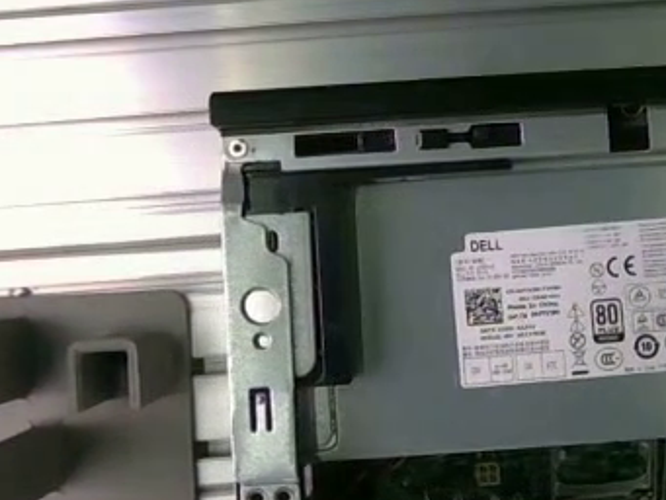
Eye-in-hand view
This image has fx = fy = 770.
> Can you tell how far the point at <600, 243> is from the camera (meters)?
0.208 m
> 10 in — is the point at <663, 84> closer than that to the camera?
Yep
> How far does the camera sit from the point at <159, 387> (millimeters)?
362 mm
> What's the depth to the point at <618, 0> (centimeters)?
36.5 cm
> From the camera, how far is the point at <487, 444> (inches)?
8.3 in
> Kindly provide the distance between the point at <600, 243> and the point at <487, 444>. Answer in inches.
2.5 in
